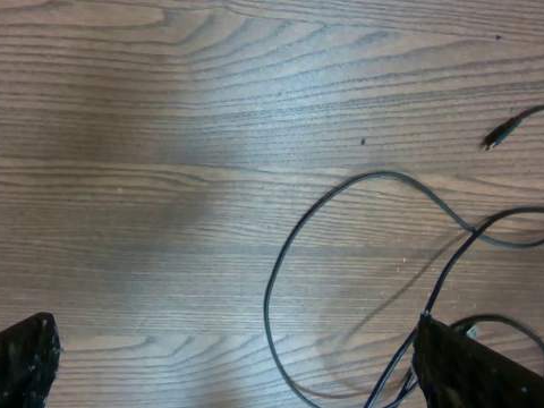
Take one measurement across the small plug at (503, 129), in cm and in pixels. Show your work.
Physical span: about 3.9 cm
Endpoints: (485, 148), (515, 118)
Apparent span = sqrt((515 - 485)^2 + (148 - 118)^2) = 42 px
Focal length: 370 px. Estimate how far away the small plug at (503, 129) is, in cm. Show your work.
Depth = focal length * physical span / apparent span = 370 * 3.9 / 42 = 34.4 cm
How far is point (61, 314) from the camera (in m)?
0.334
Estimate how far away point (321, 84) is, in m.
0.314
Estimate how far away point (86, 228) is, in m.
0.320
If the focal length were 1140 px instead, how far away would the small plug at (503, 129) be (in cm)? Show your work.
Depth = focal length * physical span / apparent span = 1140 * 3.9 / 42 = 105.9 cm
